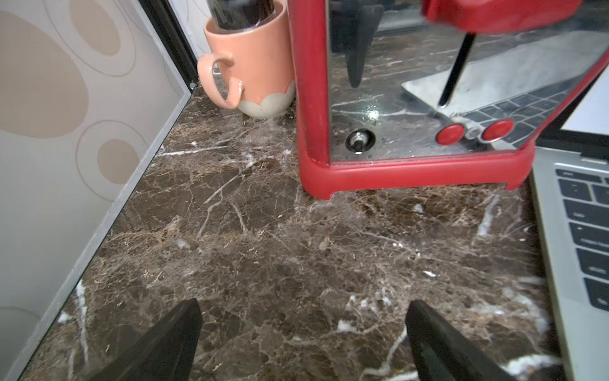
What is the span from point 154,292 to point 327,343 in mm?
140

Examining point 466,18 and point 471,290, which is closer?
point 466,18

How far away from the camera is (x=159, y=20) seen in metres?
0.34

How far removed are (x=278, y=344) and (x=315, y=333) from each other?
25mm

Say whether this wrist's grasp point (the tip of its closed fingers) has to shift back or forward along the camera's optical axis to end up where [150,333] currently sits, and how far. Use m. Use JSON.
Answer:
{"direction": "back", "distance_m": 0.023}

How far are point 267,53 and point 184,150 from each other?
0.15 metres

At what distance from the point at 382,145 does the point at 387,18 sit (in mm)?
70

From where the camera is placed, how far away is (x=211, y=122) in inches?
11.29

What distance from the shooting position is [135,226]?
210 mm

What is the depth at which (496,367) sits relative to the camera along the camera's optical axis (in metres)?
0.06

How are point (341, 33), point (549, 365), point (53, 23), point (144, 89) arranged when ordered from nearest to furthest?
point (341, 33)
point (549, 365)
point (53, 23)
point (144, 89)

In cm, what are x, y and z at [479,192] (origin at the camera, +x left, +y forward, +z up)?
(-14.8, 17.7, -0.2)

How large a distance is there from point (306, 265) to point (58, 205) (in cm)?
27.5

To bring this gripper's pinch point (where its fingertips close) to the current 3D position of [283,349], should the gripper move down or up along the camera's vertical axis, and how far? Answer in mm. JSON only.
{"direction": "down", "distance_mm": 46}

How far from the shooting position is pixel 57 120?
22.8 cm

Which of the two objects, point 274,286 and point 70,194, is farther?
point 70,194

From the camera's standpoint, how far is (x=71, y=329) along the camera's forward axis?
16.4 centimetres

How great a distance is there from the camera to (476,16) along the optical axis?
0.07m

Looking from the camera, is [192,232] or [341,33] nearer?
[341,33]

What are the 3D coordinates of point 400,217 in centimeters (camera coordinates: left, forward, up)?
(-8.1, 17.5, -2.1)

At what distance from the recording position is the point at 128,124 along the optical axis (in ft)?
1.00

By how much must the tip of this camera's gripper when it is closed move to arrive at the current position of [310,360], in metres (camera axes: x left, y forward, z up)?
(-0.005, 0.038, -0.049)

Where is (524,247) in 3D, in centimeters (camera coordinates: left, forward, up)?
(-15.8, 15.1, -3.8)

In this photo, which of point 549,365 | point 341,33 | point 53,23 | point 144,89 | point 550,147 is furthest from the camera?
point 144,89

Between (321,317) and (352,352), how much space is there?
2.6 centimetres

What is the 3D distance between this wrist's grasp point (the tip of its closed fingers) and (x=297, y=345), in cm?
6.1

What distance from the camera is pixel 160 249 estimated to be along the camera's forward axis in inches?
7.54
